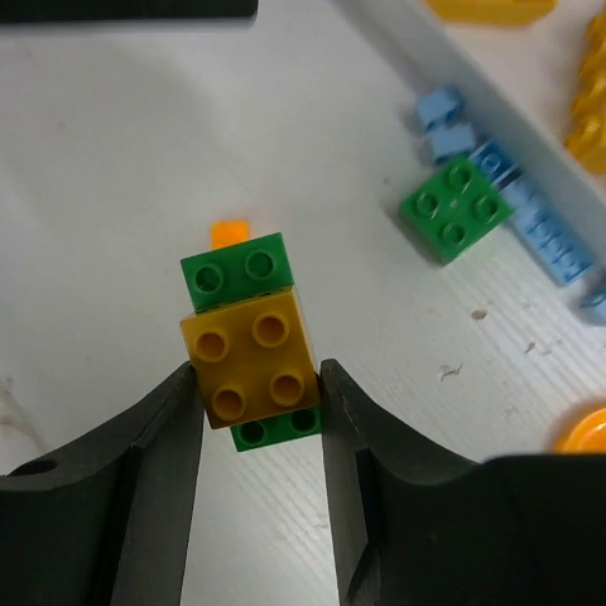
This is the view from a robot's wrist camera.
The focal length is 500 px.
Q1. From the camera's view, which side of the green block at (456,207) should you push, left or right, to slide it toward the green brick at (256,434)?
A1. right

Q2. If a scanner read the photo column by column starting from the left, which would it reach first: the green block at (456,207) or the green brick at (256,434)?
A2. the green brick

